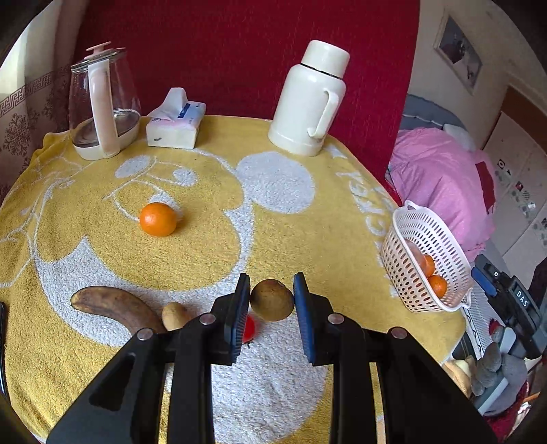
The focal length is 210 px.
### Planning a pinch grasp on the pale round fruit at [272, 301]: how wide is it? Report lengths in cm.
2.6

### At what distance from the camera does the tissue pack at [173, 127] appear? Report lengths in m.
0.299

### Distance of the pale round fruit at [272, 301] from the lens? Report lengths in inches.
4.3

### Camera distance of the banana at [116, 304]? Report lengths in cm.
13.4

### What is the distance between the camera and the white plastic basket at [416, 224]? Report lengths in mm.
300

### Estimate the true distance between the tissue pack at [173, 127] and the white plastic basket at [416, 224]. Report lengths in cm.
44.6

